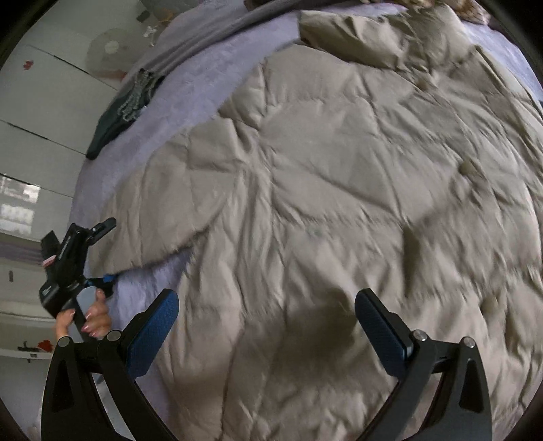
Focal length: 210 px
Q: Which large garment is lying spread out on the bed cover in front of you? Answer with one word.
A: Jacket
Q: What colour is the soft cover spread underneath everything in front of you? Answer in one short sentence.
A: The cover is lilac.
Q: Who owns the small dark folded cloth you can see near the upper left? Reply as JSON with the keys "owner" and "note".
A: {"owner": null, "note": "I can't tell who owns it from the photo."}
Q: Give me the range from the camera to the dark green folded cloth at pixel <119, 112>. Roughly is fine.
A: It's roughly 39 centimetres from the lens.
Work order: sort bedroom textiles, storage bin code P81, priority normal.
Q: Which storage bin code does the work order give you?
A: Bin code P81
